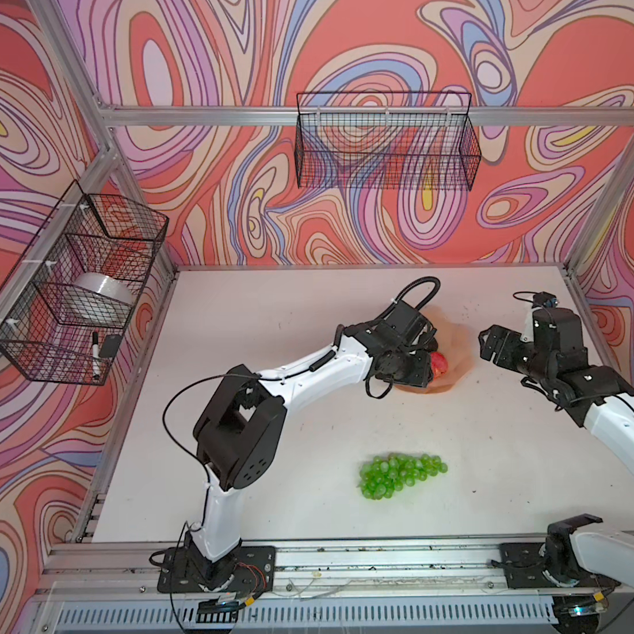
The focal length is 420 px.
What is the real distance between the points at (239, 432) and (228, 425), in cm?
2.0
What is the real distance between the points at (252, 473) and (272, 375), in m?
0.122
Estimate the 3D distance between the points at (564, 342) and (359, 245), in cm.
72.3
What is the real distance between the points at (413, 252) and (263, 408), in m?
0.867
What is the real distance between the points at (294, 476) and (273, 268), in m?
0.593
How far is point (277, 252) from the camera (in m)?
1.240
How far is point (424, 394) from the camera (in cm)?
91.5
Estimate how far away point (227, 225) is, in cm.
116.9
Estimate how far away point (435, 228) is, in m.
1.194
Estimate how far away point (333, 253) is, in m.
1.252
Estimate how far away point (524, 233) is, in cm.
121.5
